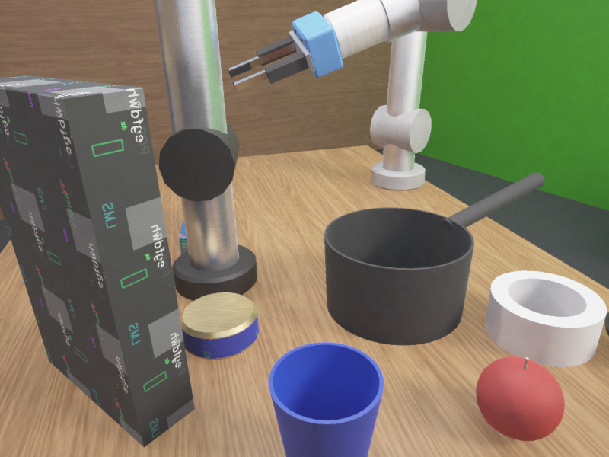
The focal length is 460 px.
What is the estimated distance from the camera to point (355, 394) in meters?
0.36

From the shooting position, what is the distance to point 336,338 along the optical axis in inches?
20.19

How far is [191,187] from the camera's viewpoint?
0.53 meters

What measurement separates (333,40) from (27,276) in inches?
16.94

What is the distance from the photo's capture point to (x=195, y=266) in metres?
0.59

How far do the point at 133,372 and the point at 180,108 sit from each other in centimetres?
28.6

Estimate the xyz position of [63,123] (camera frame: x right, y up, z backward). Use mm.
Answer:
(-146, 64, -280)

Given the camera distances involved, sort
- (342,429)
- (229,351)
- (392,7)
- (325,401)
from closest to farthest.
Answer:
(342,429)
(325,401)
(229,351)
(392,7)

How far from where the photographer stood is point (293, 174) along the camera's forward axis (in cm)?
107.3

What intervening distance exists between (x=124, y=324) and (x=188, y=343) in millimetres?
152

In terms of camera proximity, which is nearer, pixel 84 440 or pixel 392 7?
pixel 84 440

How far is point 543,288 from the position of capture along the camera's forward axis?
20.82 inches

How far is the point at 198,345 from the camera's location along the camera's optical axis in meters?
0.48

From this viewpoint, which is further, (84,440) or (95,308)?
(84,440)

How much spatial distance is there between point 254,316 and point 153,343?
0.490ft

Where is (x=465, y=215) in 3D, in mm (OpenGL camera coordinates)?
(202, 17, -577)

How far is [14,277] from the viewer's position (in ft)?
2.16
